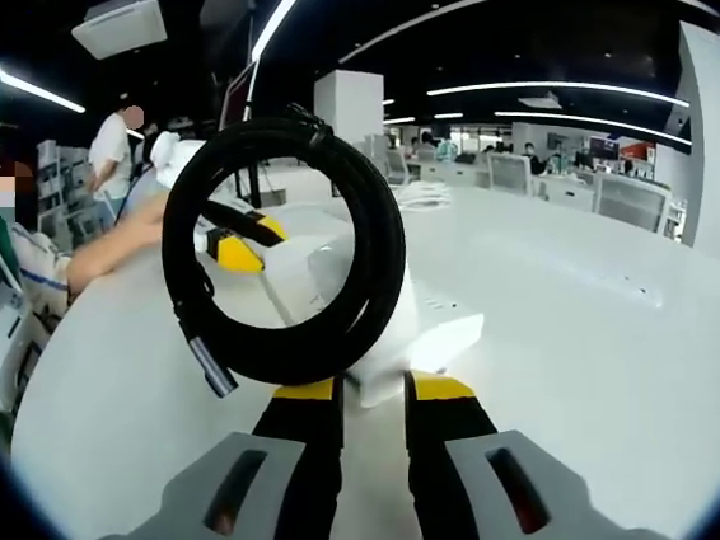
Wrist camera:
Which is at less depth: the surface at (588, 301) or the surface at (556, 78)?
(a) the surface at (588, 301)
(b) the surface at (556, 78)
a

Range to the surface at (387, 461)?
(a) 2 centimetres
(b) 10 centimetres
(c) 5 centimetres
b

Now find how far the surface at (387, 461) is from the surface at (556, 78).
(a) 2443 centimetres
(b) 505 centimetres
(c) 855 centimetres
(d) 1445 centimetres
b

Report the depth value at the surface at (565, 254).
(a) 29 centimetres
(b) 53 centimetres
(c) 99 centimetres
a

